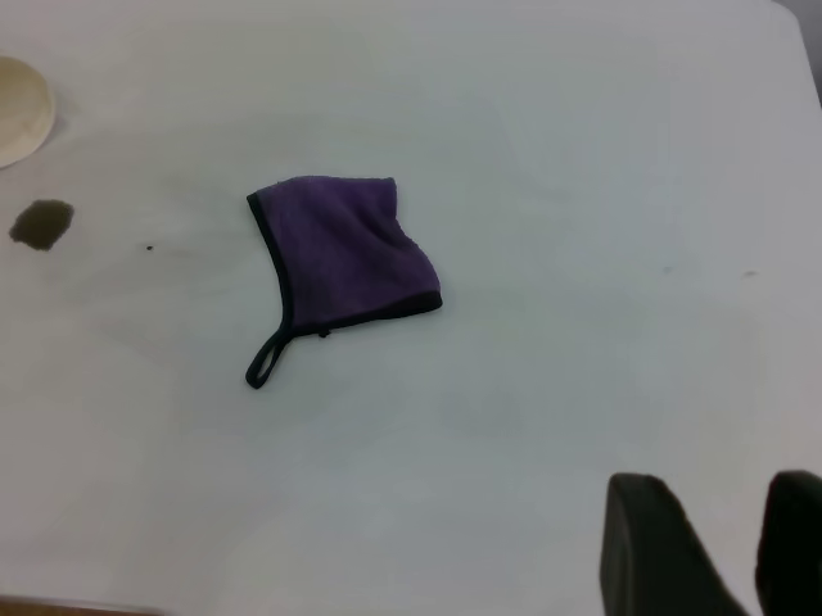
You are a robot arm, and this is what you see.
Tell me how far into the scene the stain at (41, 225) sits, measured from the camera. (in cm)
57.3 centimetres

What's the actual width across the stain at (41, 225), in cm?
4.1 centimetres

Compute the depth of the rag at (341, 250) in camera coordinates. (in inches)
22.0 inches

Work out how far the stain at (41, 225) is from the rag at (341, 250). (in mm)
219 millimetres

